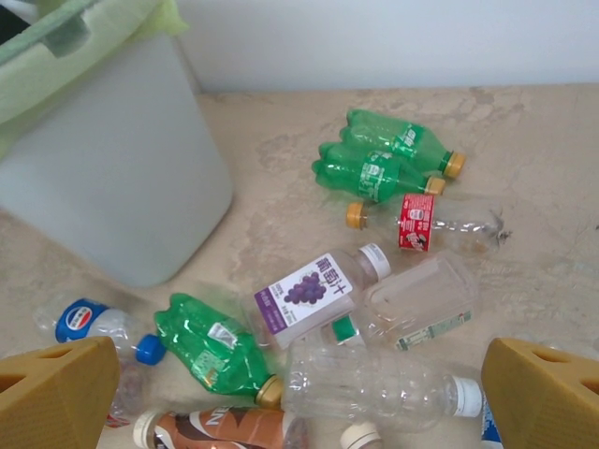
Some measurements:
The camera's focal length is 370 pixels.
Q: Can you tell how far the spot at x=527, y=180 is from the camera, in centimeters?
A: Roughly 44 centimeters.
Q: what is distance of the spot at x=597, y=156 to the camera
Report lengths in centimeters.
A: About 44 centimeters.
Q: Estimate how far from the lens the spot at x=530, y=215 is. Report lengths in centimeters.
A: That's 42 centimeters.
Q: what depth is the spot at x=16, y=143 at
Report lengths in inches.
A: Its depth is about 10 inches.
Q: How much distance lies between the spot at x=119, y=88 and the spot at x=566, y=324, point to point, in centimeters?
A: About 45 centimeters.
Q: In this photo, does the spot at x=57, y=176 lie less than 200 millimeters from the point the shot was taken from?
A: Nope.
